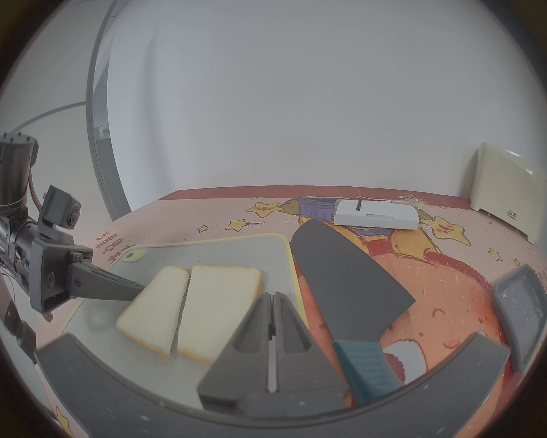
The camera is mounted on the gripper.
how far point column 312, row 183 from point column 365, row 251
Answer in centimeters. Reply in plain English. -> 27.5 centimetres
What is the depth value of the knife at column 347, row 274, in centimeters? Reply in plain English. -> Around 11.3 centimetres.
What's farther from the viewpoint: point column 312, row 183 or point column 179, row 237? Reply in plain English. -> Point column 312, row 183 sits farther back.
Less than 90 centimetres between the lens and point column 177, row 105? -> Yes.
